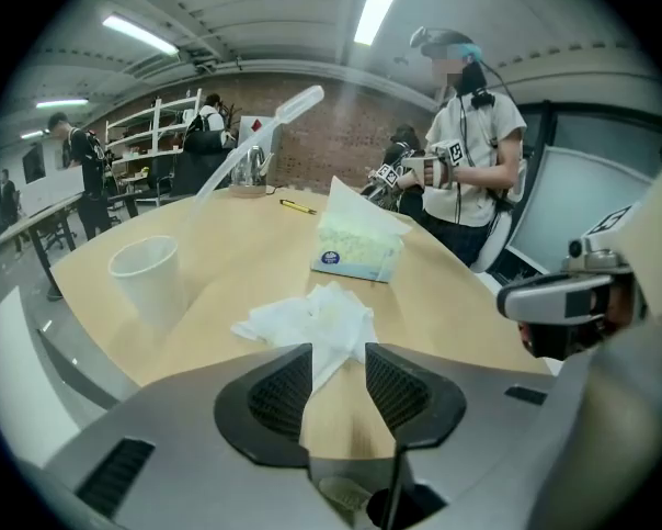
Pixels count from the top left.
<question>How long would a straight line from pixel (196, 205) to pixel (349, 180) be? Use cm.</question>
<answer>Just about 325.8 cm.</answer>
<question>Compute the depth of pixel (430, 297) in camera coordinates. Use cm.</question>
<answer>The camera is 25.6 cm from pixel (430, 297).</answer>
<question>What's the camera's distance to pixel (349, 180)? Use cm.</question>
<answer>It's about 295.0 cm away.</answer>
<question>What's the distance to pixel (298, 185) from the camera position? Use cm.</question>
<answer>It's about 295.8 cm away.</answer>
